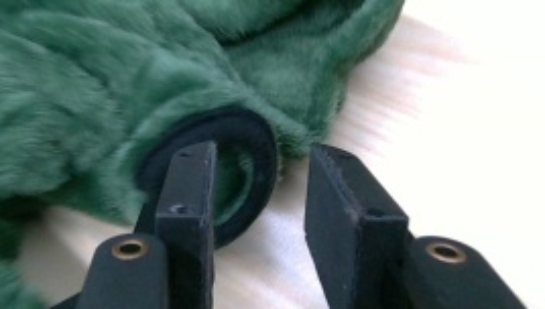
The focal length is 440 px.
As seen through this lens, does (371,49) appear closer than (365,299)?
No

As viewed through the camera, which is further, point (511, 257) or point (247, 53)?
point (247, 53)

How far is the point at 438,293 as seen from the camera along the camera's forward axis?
64 mm

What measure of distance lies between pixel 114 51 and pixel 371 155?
109 millimetres

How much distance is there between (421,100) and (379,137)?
0.029 m

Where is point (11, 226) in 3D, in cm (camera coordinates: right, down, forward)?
(-9.7, 2.7, 15.4)

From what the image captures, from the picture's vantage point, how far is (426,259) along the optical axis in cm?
7.2

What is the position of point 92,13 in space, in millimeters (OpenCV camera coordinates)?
(-70, -55, 163)

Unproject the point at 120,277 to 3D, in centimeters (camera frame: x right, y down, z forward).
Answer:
(-2.2, 1.8, 6.2)

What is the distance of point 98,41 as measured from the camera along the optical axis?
0.485 ft

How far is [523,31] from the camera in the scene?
22.8 cm

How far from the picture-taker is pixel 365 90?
0.208 meters

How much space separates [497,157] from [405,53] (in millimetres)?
65

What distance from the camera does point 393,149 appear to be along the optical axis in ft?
0.620

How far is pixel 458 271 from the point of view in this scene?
2.76 inches

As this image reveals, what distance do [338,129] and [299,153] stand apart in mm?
34

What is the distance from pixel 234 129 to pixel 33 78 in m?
0.072

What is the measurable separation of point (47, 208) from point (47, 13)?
0.078m

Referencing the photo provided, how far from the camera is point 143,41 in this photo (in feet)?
0.492

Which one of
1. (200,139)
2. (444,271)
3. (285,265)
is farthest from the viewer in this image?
(285,265)

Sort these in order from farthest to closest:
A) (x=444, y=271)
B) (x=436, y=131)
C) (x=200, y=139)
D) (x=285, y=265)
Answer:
1. (x=436, y=131)
2. (x=285, y=265)
3. (x=200, y=139)
4. (x=444, y=271)

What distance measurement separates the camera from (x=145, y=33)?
0.161 metres
